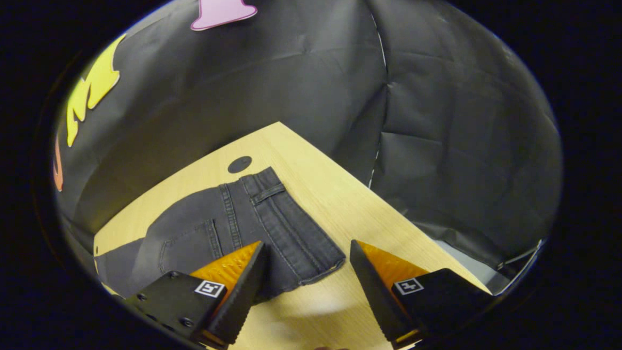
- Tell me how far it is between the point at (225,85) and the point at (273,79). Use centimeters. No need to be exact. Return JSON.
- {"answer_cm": 12}
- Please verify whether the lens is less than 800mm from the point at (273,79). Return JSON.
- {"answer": true}
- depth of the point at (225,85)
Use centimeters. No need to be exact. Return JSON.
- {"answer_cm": 32}
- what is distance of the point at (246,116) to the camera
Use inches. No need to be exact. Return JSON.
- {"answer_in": 16}
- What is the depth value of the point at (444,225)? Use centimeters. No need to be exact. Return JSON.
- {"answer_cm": 67}
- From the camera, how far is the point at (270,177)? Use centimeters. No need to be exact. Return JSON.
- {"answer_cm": 24}
